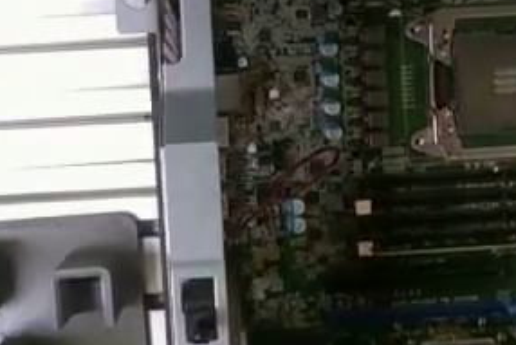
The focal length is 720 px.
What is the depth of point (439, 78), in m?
0.355
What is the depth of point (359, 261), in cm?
35.8
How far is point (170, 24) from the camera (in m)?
0.222
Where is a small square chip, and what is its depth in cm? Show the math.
Location: (509, 71)
Opposite edges: (512, 26), (512, 134)
Size in the image = 134 - 26 = 108 px
True size ≈ 5.4 cm
Distance = focal length * true size / size in the image = 720 * 5.4 / 108 = 36.0 cm
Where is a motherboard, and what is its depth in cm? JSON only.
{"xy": [502, 118], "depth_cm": 35.6}
